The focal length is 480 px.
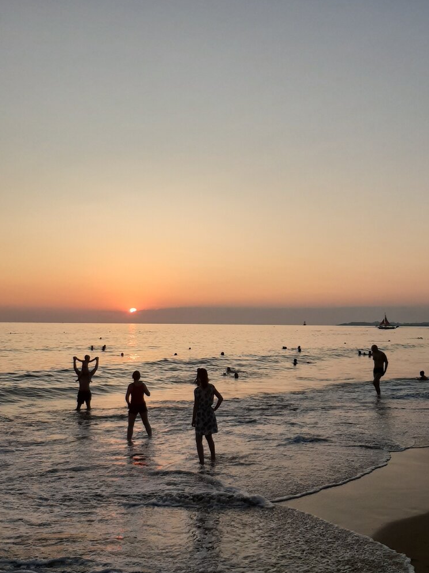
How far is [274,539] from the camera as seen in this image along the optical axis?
659 cm

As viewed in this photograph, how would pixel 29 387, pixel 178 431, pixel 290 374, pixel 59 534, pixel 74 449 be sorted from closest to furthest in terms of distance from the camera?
1. pixel 59 534
2. pixel 74 449
3. pixel 178 431
4. pixel 29 387
5. pixel 290 374

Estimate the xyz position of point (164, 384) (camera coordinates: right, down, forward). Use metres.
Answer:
(-3.43, 6.81, 32.94)

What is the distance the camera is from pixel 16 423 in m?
18.3

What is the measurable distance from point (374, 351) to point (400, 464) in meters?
13.5

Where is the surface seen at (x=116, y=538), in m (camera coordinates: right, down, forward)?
(-1.40, 3.61, 6.79)

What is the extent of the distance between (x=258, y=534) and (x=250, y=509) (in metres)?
1.14

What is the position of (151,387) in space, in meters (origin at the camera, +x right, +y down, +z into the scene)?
(-4.17, 6.70, 31.67)

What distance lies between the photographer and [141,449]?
42.9 ft

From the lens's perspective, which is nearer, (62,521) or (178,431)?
(62,521)

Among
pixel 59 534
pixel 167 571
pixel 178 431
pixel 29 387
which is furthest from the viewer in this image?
pixel 29 387

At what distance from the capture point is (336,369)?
43.5 meters

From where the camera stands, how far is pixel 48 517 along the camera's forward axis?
7.78 m

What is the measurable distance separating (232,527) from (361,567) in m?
2.11

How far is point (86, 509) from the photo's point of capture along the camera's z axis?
8125 millimetres

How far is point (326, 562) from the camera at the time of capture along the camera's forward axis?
581 cm

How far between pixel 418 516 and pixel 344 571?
2.38 meters

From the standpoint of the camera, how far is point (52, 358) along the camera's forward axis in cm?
5367

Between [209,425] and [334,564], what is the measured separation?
590cm

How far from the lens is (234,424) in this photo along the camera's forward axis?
1693cm

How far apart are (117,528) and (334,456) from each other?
623 cm

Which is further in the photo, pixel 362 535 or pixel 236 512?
pixel 236 512

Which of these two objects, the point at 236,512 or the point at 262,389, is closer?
the point at 236,512
